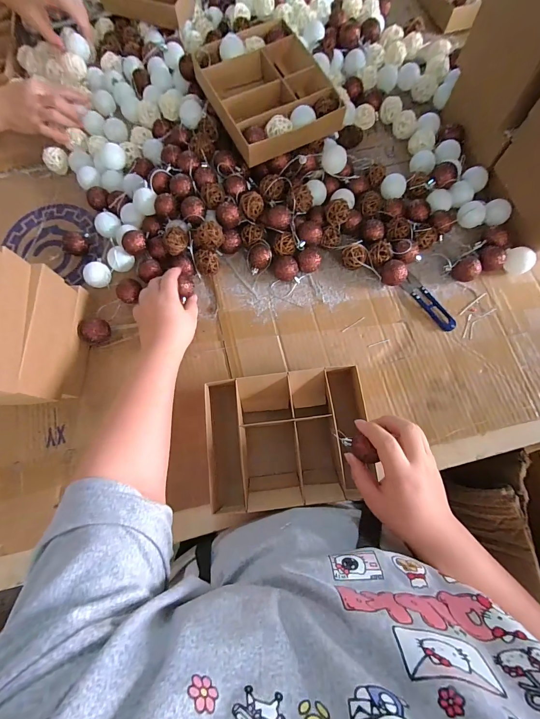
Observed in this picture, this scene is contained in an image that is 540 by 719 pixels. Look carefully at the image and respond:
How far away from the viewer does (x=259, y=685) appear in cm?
18.6

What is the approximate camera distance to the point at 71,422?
46.3 centimetres

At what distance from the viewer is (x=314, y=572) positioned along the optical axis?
0.277 metres

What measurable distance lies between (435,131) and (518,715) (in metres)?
0.713

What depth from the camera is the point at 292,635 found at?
21.9 cm

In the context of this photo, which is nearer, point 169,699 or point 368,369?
point 169,699

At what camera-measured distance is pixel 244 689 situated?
18.3 cm

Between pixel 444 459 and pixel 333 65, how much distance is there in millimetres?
713

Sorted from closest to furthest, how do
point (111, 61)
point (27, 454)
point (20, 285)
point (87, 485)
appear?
1. point (87, 485)
2. point (20, 285)
3. point (27, 454)
4. point (111, 61)

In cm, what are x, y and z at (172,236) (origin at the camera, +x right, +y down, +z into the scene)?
(-14.4, -18.0, 47.1)

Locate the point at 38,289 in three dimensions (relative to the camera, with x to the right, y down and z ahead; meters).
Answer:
(-0.285, -0.086, 0.395)

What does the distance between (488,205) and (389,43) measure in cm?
39.4

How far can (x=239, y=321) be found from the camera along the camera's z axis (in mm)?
493

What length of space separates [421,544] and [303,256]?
1.292ft

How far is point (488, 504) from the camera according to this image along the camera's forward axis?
445mm

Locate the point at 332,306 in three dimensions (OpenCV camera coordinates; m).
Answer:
(0.097, -0.083, 0.497)

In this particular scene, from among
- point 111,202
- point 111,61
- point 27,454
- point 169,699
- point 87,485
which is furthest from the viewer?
point 111,61

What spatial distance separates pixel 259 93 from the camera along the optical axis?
49.6cm

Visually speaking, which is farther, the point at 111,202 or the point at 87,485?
the point at 111,202

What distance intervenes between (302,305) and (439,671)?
41.1 centimetres

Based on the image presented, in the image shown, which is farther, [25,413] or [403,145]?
[403,145]

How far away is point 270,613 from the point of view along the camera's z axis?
233 mm

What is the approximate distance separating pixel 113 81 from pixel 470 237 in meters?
0.701
